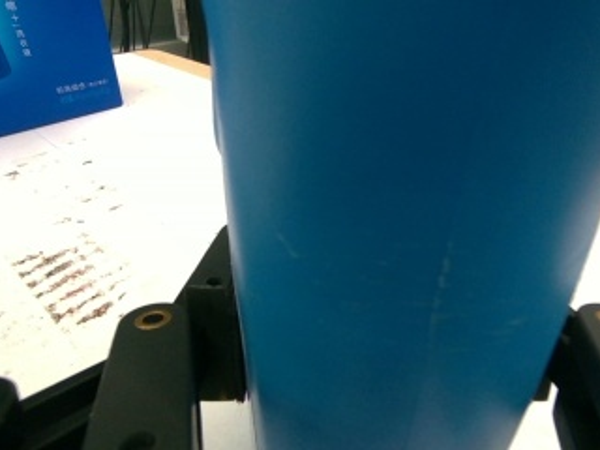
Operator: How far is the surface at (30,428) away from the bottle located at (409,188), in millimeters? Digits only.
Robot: 66
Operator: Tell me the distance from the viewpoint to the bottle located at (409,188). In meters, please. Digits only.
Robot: 0.042
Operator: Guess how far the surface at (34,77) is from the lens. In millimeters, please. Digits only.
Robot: 365
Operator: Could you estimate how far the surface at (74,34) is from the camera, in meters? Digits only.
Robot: 0.373
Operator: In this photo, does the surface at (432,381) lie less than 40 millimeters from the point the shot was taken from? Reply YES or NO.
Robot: NO
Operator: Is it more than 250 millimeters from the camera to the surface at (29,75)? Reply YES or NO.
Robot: YES
